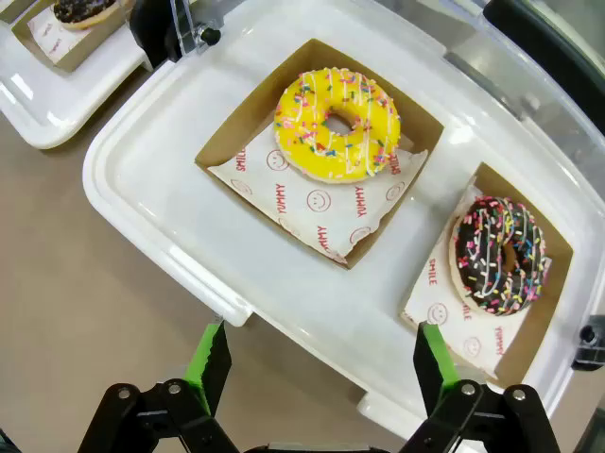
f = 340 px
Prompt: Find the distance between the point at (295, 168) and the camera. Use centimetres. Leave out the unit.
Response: 25.0

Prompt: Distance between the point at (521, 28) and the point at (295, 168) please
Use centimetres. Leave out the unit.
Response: 18.9

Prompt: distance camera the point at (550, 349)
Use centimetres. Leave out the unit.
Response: 25.5

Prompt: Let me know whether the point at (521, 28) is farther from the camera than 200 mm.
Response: no

